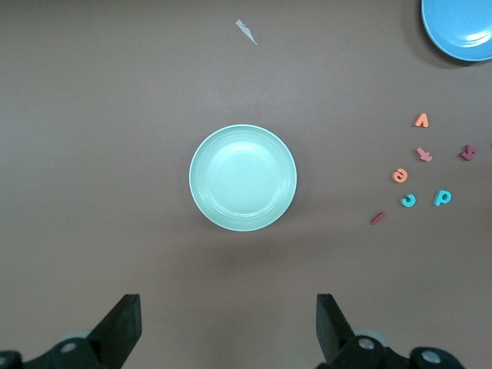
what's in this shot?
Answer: A grey-brown surface with a mint-green plate in the middle, part of a blue plate at the top right, some small colored letter-like pieces on the right, and black gripper parts along the bottom.
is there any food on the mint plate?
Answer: No, it's empty.
what in-plane offset gets the end effector aligned with the green plate at 244,177 in the wrist cam view
Answer: 1 mm right / 45 mm up
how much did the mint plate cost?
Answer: Can't tell the price from a photo.
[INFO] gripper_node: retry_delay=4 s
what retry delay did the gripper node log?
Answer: 4 s
